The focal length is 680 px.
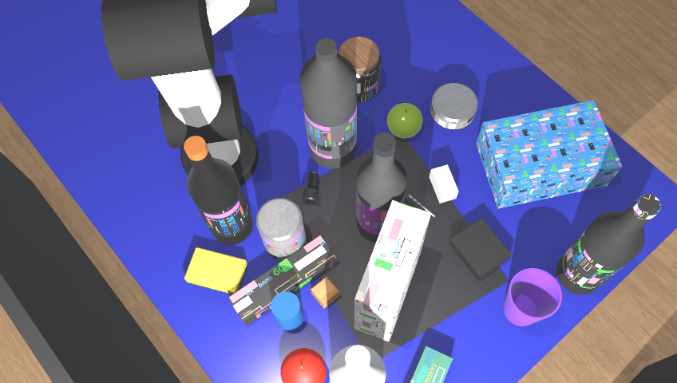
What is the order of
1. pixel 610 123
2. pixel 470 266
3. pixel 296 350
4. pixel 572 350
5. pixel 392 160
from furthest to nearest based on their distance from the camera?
pixel 610 123, pixel 572 350, pixel 470 266, pixel 296 350, pixel 392 160

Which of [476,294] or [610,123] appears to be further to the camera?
[610,123]

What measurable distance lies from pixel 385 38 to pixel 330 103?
1.253 ft

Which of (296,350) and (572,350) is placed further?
(572,350)

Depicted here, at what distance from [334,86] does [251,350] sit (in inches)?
17.74

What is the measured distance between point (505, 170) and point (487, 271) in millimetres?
173

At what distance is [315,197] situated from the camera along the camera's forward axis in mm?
1183

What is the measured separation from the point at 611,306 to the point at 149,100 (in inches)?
52.50

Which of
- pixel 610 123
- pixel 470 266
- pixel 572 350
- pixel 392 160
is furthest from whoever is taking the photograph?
pixel 610 123

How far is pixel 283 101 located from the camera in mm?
1297

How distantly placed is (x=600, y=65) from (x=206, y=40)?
168.9cm

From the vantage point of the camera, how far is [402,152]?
4.084 ft

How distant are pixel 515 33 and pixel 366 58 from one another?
1190 mm

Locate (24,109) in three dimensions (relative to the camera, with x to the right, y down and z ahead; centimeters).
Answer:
(-60.6, -15.8, 130.3)

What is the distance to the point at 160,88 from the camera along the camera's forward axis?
926mm

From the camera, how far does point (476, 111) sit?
1.243 m

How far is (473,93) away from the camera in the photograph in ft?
4.112

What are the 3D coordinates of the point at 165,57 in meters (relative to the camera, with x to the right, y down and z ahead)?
(-0.206, -0.161, 0.807)

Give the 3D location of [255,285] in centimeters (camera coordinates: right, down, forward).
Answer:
(-13.7, 15.4, 111.2)

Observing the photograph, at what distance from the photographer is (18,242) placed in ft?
3.751

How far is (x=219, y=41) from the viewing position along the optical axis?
1.357 meters

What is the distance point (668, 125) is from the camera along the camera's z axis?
207.4 centimetres
